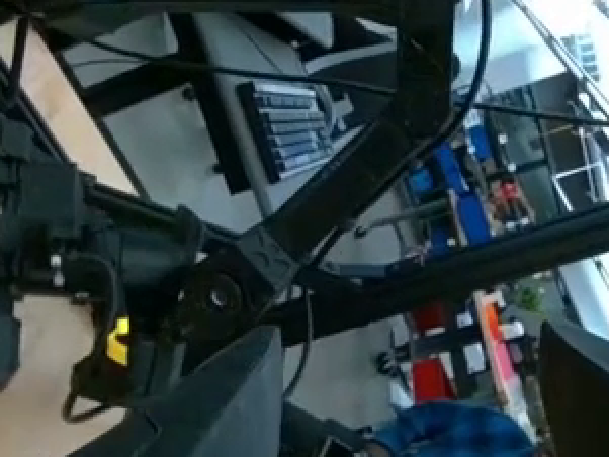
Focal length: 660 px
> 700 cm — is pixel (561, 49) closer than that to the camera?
yep
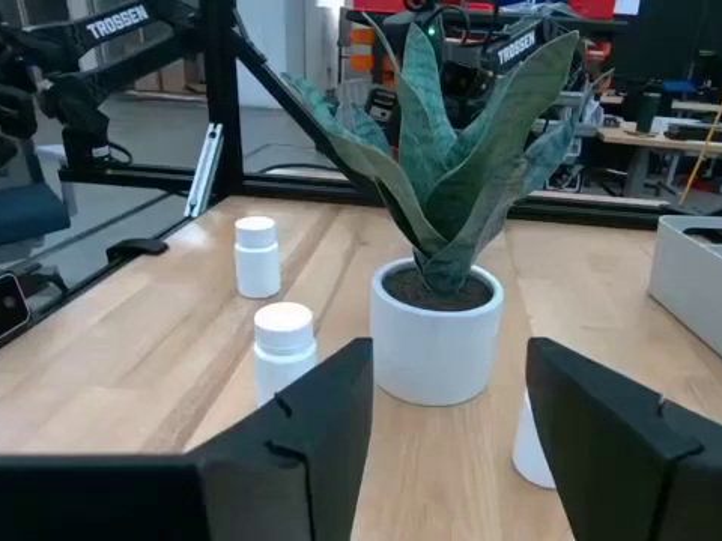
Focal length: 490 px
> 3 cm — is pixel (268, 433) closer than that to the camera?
nope
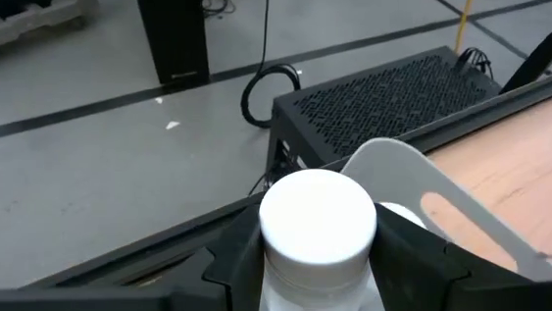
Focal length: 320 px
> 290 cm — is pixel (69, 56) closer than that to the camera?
yep
